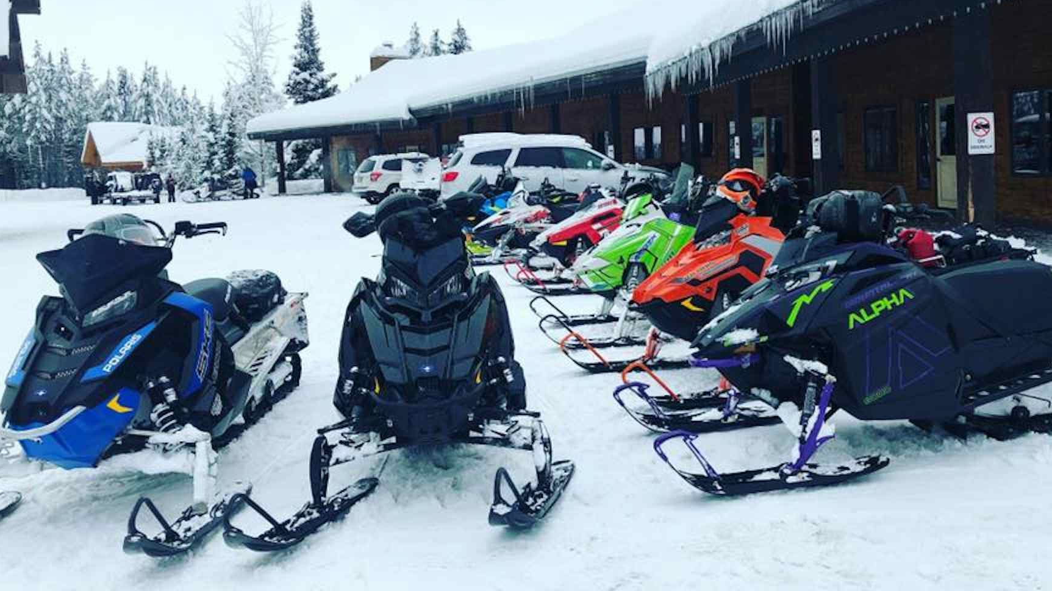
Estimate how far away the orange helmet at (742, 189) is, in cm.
483.6
